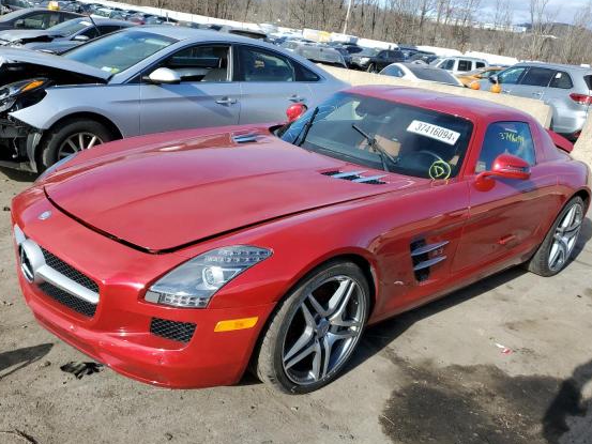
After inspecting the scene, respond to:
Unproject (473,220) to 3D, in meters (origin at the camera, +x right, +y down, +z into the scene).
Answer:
(1.10, -0.01, 3.58)

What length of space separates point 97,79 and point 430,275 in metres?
3.80

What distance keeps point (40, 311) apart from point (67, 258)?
1.23 ft

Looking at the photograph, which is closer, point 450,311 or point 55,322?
point 55,322

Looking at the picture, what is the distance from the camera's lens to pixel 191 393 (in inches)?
110

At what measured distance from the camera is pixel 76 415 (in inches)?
100

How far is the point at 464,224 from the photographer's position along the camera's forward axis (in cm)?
351

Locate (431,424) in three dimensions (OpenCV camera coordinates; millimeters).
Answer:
(663, 987, 2824)

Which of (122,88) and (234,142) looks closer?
(234,142)

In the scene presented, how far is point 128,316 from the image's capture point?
240cm

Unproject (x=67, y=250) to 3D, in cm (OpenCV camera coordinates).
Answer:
(-99, 13, 254)

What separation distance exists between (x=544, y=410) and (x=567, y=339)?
1033mm

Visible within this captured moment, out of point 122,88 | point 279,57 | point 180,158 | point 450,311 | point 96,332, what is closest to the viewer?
point 96,332

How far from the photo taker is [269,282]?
247cm

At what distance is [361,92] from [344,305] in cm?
198

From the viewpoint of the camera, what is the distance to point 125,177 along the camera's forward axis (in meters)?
3.14

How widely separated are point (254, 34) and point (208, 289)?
1525 cm

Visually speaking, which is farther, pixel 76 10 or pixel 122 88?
pixel 76 10

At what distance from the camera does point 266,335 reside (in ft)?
8.51

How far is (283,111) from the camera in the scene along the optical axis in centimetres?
668

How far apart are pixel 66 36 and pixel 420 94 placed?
24.5 feet

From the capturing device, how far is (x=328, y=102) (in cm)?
433

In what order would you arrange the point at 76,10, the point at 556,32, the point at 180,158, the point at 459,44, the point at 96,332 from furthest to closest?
the point at 459,44 > the point at 556,32 > the point at 76,10 > the point at 180,158 > the point at 96,332
